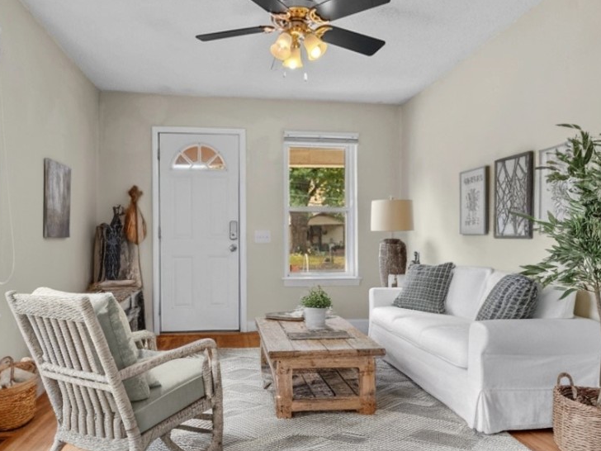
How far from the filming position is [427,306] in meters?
3.85

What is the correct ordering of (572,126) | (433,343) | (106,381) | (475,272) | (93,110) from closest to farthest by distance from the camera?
(106,381)
(572,126)
(433,343)
(475,272)
(93,110)

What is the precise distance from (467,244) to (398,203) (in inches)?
31.8

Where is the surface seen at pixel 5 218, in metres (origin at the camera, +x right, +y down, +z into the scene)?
(-1.75, -0.04, 2.82)

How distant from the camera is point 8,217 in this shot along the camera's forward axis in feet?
9.37

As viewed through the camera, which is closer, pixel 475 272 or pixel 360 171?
pixel 475 272

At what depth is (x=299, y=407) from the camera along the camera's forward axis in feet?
9.24

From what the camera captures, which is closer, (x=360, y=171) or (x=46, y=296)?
(x=46, y=296)

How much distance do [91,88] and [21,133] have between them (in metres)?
1.86

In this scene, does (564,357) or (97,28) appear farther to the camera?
(97,28)

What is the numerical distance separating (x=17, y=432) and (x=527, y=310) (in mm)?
2911

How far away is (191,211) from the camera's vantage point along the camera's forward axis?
516cm

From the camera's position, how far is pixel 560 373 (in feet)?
8.57

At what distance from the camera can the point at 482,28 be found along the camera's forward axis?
3.61 metres

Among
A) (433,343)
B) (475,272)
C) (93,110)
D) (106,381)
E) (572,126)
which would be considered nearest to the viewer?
(106,381)

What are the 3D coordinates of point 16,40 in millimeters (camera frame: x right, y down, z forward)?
(-1789, -1159, 3000)

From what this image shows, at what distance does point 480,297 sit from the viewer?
3.53m

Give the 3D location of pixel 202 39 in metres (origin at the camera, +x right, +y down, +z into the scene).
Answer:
(-0.58, -1.09, 2.86)

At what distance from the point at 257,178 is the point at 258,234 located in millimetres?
611

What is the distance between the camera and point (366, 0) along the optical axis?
95.6 inches

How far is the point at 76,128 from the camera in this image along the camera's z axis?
13.9 feet

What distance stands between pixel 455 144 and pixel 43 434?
3.78 metres

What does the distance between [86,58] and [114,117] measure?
1.02 meters
